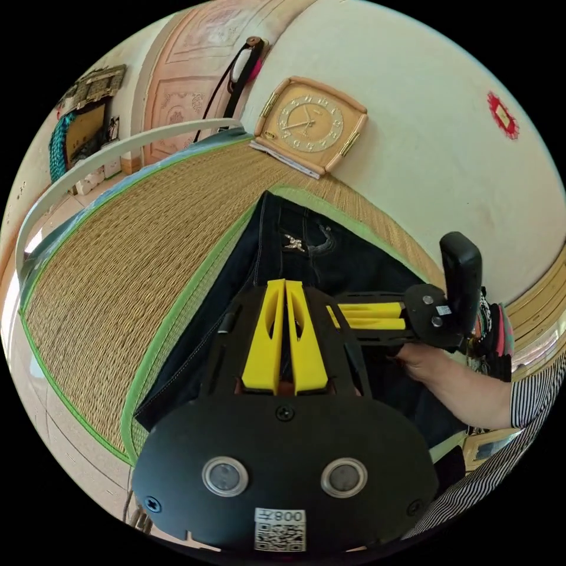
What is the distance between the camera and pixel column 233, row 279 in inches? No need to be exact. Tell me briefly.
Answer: About 9 in from the camera.
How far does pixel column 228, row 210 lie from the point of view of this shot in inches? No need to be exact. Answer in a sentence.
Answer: That's 12 in.
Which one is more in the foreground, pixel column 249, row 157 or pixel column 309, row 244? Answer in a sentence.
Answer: The nearer one is pixel column 309, row 244.
